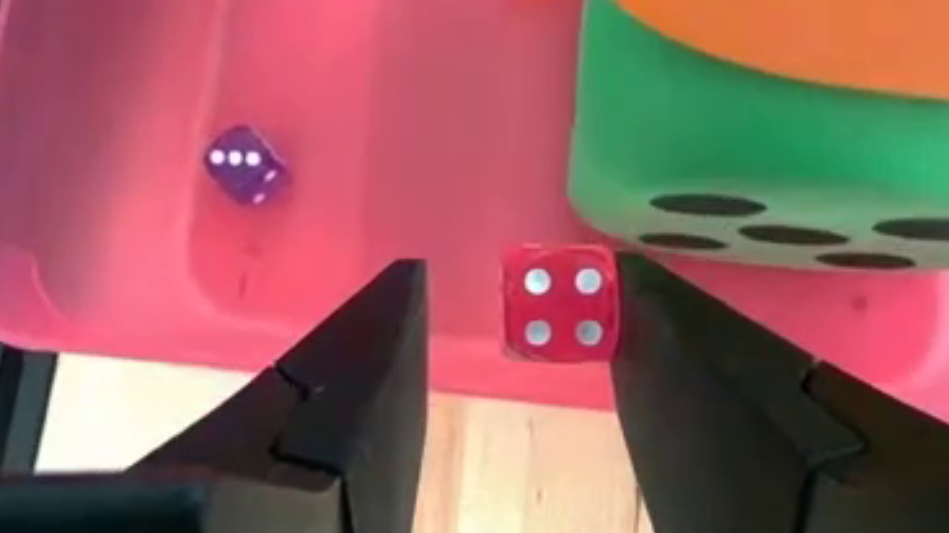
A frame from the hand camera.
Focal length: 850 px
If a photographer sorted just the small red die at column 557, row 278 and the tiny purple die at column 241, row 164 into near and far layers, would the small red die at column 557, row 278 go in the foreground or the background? The foreground
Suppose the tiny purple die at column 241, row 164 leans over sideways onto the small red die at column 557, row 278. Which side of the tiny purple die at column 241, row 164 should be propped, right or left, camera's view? Right
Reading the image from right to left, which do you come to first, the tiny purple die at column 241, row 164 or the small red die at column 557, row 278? The small red die
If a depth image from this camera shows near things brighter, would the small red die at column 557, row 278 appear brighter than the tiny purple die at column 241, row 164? Yes
